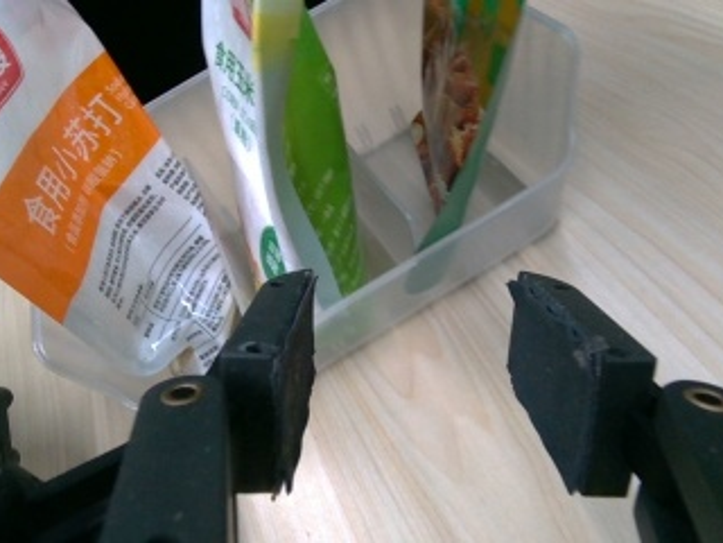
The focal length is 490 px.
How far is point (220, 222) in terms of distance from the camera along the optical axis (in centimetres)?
30.9

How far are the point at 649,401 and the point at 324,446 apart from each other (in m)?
0.175

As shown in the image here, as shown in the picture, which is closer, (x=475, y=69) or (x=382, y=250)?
(x=475, y=69)

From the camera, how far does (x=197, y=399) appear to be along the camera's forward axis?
0.221ft

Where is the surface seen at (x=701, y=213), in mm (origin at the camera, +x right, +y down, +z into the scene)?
(161, -27, 230)

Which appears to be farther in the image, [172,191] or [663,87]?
[663,87]

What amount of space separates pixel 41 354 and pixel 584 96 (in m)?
0.308

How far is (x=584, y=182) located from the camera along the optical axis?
0.853ft

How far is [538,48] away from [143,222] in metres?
0.184

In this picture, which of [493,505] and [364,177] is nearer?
[493,505]

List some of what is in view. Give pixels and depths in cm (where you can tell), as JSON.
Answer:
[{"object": "bin", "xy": [475, 243], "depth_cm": 21.6}, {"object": "white-and-green pouch", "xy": [283, 136]}, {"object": "orange-band pouch", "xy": [66, 193]}]

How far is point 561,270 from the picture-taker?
9.28 inches

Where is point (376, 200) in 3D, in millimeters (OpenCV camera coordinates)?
(9, -42, 293)

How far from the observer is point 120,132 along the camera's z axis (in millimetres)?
204

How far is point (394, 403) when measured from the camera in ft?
0.740

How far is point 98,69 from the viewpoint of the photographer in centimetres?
20.0

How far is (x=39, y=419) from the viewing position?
28.5cm

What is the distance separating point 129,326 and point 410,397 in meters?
0.123
